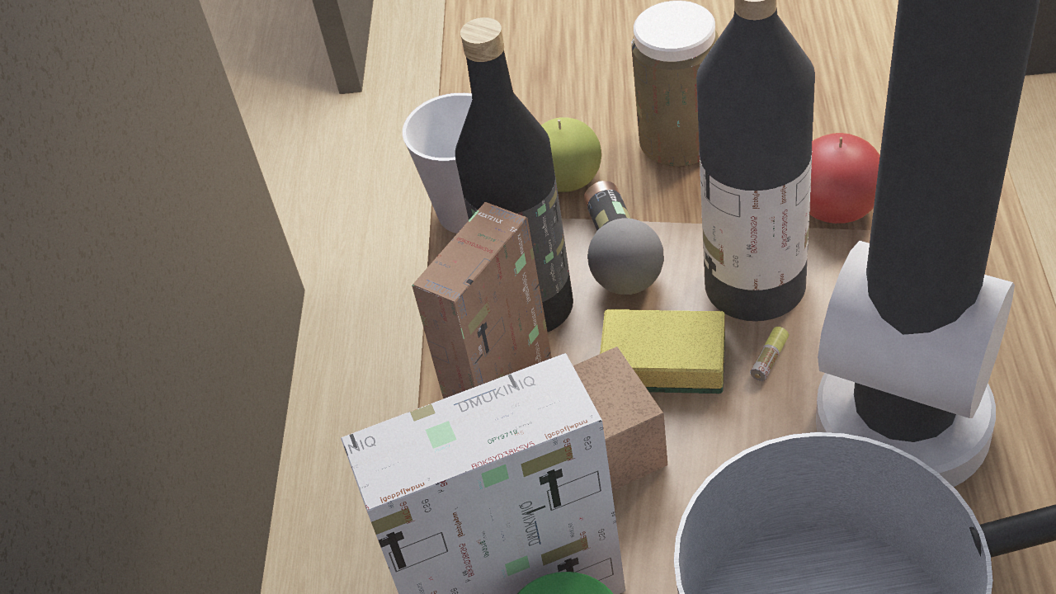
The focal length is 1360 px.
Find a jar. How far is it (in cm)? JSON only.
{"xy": [670, 78], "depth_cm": 121.7}
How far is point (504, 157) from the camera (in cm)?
103.9
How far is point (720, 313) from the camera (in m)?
1.134
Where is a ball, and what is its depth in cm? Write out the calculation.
Pixel: (625, 256)
Edge pixels: (587, 256), (663, 256)
Apparent span = 663 − 587 = 76 px
True span ≈ 6.5 cm
Distance = focal length × true span ÷ apparent span = 1360 × 6.5 ÷ 76 = 116.3 cm
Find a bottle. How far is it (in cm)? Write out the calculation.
Pixel: (756, 164)
Edge pixels: (700, 160), (811, 160)
Apparent span = 811 − 700 = 111 px
True span ≈ 8.5 cm
Distance = focal length × true span ÷ apparent span = 1360 × 8.5 ÷ 111 = 104.1 cm
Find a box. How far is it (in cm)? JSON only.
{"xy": [483, 303], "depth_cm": 101.4}
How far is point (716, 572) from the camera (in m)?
1.004
